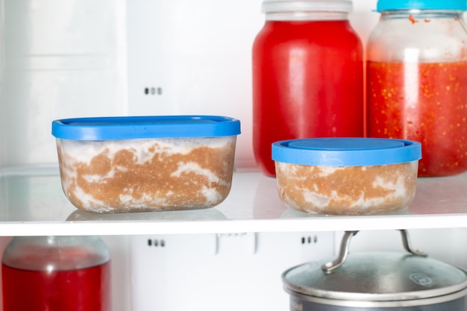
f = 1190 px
<question>Which is bigger, really: the small plastic container at (146, 162) or the pot lid handle at (347, 246)?</question>
<answer>The small plastic container</answer>
<question>I'm curious how wide the red pepper sauce in jar at (305, 83) is. Don't use digits.</question>
<answer>Twelve centimetres</answer>
<question>Find which of the red pepper sauce in jar at (305, 83) and the blue plastic lid at (145, 127) lies farther from the camera.</question>
<answer>The red pepper sauce in jar</answer>
